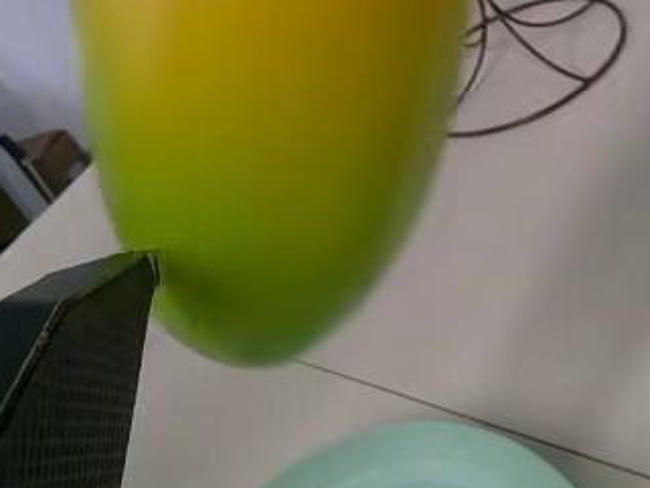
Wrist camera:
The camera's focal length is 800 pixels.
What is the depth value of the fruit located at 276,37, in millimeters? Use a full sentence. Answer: The range from the camera to the fruit located at 276,37 is 76 millimeters.
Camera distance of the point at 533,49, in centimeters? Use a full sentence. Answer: In this image, the depth of the point at 533,49 is roughly 56 centimeters.
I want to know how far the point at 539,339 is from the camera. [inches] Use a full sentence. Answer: Seen from the camera, the point at 539,339 lies at a depth of 15 inches.
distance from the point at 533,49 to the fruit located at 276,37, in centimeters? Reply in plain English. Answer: Straight-line distance, the point at 533,49 to the fruit located at 276,37: 52 centimeters.
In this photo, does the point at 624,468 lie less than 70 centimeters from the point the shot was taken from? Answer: Yes.
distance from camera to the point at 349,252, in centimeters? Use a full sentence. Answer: Looking through the camera, the point at 349,252 is about 9 centimeters away.
